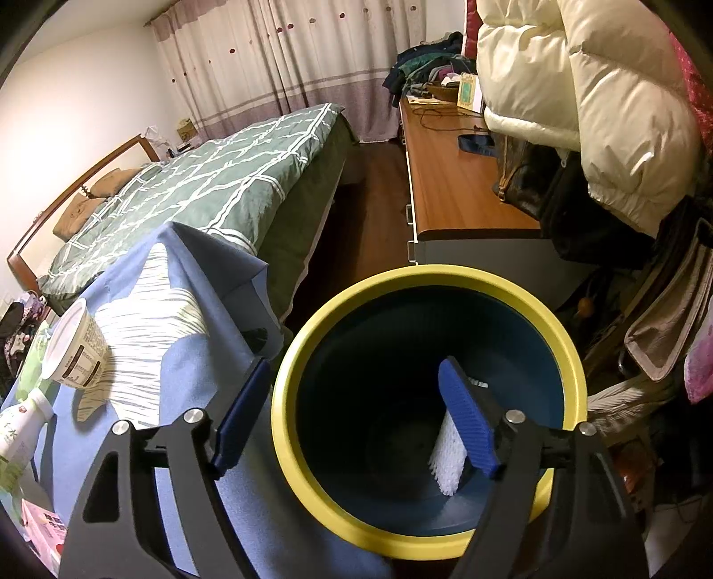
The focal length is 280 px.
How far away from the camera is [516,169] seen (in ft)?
1.388

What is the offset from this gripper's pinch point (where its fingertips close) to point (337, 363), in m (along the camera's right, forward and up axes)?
(-0.016, 0.110, -0.028)

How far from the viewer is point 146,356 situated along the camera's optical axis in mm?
171

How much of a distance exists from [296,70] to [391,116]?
105.2 centimetres

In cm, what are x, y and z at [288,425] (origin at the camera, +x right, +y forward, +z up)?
(-4.5, 16.9, -9.2)

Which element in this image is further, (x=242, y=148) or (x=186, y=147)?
(x=186, y=147)

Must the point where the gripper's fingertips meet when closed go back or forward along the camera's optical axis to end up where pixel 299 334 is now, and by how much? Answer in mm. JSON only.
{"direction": "forward", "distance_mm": 88}

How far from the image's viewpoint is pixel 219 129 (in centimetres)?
241.4

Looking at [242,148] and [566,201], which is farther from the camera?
[242,148]

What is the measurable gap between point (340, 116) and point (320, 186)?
819mm

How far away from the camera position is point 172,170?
1.518 m

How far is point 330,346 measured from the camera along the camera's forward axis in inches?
9.12

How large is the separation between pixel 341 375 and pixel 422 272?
118mm

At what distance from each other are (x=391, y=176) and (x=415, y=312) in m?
1.935

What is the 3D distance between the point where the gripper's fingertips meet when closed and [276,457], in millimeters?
102

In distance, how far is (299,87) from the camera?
2.100 m

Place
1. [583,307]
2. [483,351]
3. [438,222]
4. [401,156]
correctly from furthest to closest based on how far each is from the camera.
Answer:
[401,156]
[438,222]
[583,307]
[483,351]

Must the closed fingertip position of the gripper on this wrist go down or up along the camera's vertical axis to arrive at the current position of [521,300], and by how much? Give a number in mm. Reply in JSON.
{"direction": "up", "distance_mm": 29}

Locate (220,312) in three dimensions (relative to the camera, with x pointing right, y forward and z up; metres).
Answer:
(-0.144, 0.271, -0.023)

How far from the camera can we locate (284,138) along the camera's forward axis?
45.79 inches

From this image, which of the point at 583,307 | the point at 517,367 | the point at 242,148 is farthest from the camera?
the point at 242,148

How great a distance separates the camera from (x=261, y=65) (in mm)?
1913

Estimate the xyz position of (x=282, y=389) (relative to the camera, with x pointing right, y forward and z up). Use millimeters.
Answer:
(-52, 185, -71)

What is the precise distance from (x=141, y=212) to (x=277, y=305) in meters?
1.039

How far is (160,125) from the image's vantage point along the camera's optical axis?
210.5 centimetres

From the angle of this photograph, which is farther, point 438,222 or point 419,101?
point 419,101
